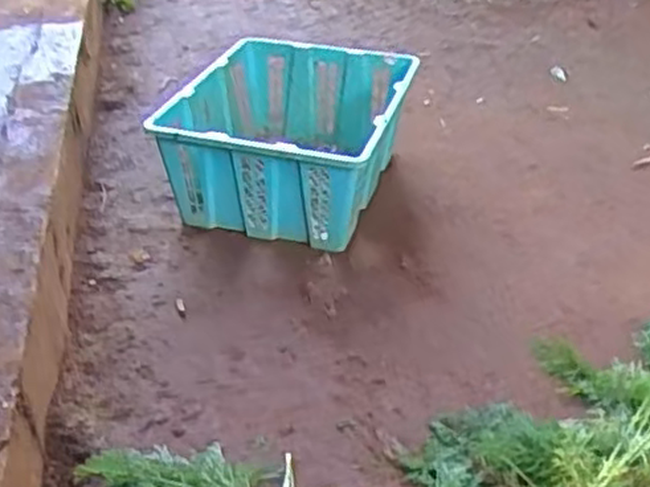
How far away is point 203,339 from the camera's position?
121.2cm

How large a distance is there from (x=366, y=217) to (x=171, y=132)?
0.398 meters

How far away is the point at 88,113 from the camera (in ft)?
5.918

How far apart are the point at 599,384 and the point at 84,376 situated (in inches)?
28.87

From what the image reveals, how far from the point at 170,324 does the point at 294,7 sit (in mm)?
1558

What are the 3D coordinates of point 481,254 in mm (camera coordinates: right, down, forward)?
(280, 20, 1416)

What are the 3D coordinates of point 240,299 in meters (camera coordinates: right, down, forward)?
(-0.140, 0.093, 1.317)

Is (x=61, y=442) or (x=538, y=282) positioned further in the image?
(x=538, y=282)

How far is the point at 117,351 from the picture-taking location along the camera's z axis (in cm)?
120.3

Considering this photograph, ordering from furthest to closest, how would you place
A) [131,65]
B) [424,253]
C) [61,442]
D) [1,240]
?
[131,65] → [424,253] → [1,240] → [61,442]

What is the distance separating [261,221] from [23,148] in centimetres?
43.3

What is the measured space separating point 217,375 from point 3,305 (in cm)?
30.9

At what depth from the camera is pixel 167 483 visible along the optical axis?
36.79 inches

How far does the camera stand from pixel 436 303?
1.325m

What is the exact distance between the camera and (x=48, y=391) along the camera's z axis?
1087 mm

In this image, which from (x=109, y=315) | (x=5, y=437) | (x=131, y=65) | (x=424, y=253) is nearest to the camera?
(x=5, y=437)

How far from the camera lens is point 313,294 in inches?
51.69

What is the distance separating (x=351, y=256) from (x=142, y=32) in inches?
52.05

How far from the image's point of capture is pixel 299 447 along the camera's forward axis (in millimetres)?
1033

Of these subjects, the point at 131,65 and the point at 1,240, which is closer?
the point at 1,240

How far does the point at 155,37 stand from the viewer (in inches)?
92.85

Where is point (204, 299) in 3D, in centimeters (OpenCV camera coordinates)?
(-19.9, 9.3, 131.2)

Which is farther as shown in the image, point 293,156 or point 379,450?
point 293,156
